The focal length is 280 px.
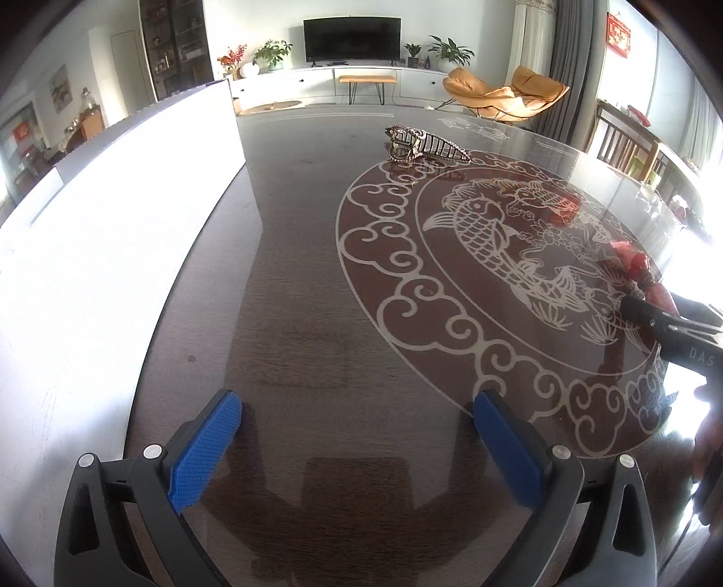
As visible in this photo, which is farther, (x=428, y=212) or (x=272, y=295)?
(x=428, y=212)

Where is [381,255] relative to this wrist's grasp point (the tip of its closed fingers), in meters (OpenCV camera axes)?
(0.015, -0.068, 0.030)

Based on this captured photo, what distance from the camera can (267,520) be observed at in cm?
8.3

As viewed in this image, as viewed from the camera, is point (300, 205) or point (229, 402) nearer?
point (229, 402)

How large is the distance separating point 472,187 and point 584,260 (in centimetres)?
11.6

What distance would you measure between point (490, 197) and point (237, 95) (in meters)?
3.03

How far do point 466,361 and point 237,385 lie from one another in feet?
0.35

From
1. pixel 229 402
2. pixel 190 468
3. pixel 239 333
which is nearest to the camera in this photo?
pixel 190 468

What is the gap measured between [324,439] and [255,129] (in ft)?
1.31

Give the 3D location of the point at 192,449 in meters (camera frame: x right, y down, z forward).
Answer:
(-0.051, 0.042, 0.068)

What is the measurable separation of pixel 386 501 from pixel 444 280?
0.379 ft

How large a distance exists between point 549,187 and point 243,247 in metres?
0.31

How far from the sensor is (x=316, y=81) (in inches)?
75.07

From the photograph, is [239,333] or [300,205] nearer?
[239,333]

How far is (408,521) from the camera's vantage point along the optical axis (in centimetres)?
8.3

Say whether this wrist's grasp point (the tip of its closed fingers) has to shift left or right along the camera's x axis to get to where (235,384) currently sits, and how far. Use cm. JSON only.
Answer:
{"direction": "left", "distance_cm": 5.5}

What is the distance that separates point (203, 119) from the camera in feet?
0.49

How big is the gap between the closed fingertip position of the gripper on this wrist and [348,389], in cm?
1.5

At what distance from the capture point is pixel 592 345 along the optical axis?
0.12 meters

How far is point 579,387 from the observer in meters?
0.11

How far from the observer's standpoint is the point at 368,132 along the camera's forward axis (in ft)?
0.95

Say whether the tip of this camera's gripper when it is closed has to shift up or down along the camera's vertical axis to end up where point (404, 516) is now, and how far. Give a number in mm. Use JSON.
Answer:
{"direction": "down", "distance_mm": 43}

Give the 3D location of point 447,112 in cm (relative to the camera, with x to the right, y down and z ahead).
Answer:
(16.0, -35.1, 37.7)

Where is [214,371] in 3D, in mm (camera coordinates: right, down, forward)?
(-68, 29, 120)

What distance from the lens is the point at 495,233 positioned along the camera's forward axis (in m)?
0.17

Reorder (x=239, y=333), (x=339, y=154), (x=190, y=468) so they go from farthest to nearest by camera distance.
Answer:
(x=339, y=154) > (x=239, y=333) > (x=190, y=468)

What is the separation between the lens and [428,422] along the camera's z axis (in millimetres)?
106
